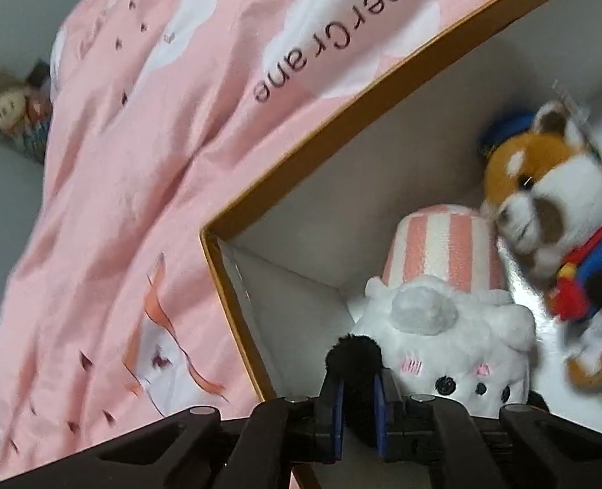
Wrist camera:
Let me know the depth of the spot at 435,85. About 0.161 meters
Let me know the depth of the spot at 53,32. About 1.436 meters
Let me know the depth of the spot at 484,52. About 0.153 meters
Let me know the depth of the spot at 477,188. About 0.221 meters
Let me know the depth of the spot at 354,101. About 0.154 meters
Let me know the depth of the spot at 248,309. About 0.157 meters
